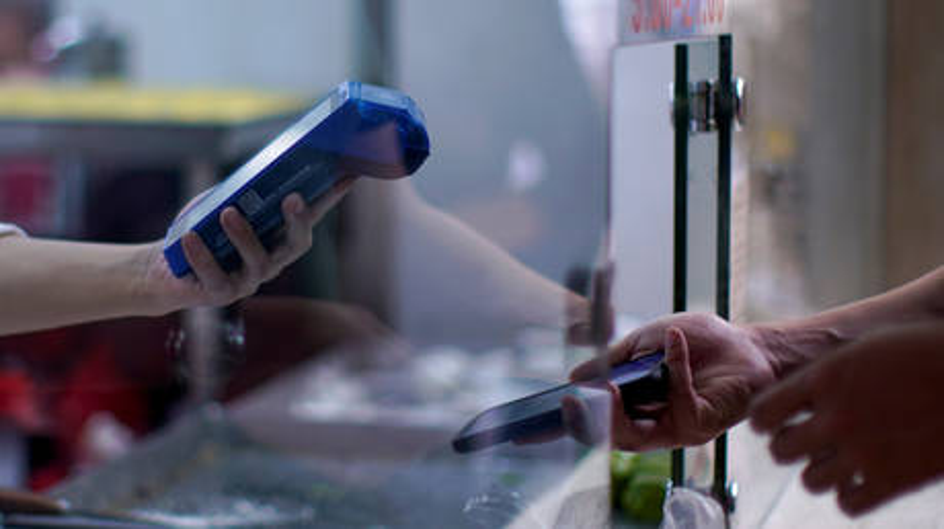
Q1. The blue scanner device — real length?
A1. around 18.0 centimetres

